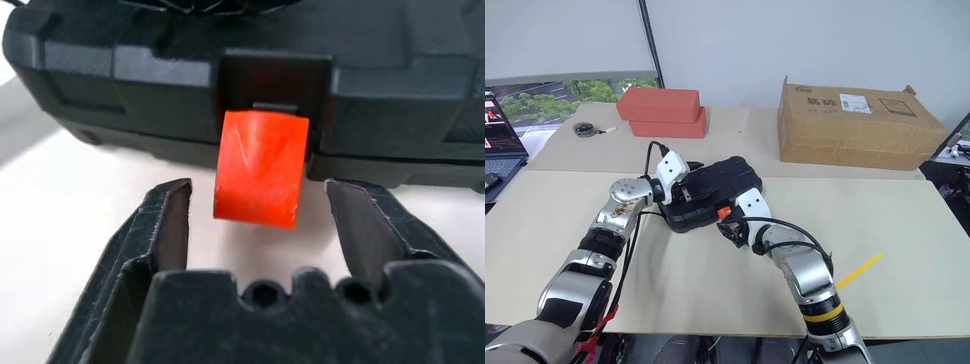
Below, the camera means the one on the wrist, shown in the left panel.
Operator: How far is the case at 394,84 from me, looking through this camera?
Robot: 8.3 cm
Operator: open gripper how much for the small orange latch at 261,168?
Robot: 2.8 cm
